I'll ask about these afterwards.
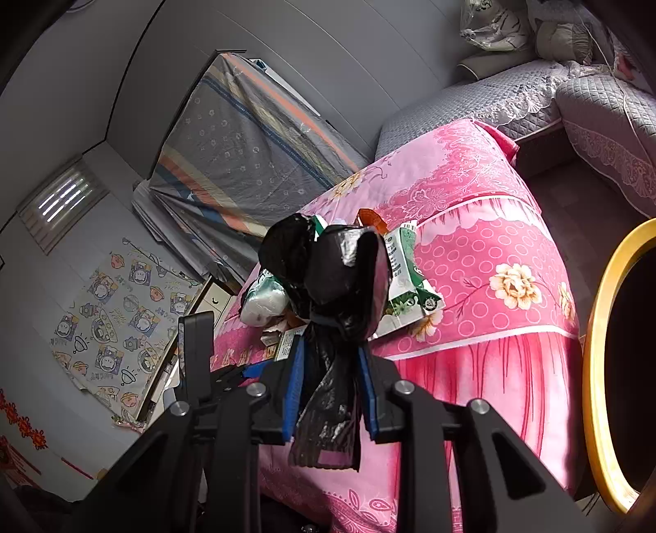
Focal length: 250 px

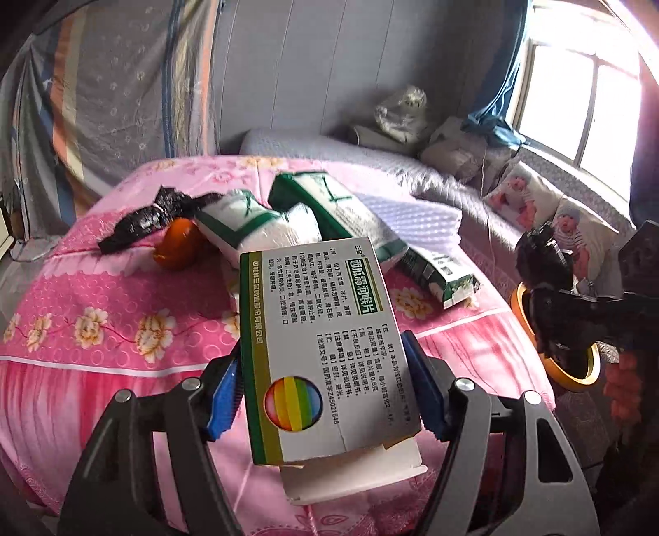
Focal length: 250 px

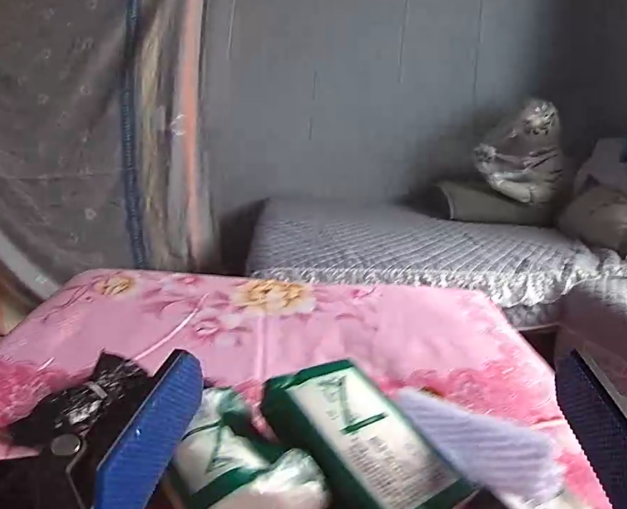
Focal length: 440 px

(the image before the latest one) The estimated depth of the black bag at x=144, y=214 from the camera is 270mm.
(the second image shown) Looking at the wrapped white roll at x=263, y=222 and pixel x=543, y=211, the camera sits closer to the wrapped white roll at x=263, y=222.
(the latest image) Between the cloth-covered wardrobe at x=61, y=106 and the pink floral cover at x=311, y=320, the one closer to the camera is the pink floral cover.
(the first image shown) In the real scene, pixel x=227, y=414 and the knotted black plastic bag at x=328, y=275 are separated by 64mm, point to point.
